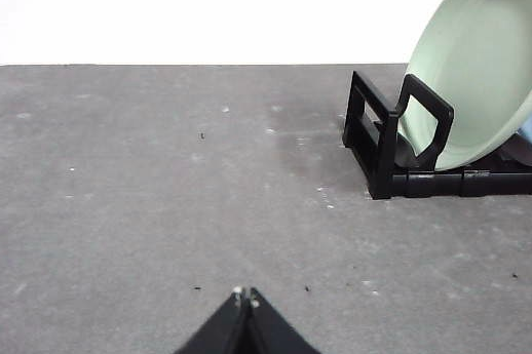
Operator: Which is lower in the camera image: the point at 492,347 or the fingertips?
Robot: The point at 492,347
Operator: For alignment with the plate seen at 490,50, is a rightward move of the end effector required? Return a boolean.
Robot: True
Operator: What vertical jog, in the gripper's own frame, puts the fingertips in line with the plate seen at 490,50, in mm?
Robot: up: 59
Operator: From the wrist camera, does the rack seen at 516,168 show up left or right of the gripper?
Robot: right
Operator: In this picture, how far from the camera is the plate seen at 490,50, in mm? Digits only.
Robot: 420
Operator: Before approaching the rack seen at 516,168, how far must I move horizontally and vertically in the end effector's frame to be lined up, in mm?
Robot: right: 237; down: 38
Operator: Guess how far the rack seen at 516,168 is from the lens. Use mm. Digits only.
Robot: 411
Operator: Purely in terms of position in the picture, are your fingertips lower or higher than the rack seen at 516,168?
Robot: Lower
